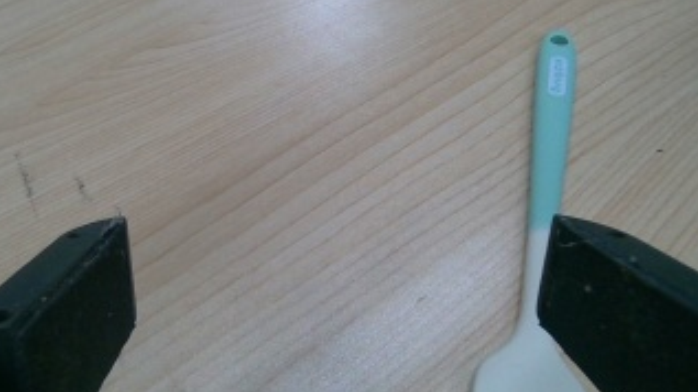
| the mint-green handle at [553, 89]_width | 1.3 cm |
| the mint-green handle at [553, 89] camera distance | 19.4 cm |
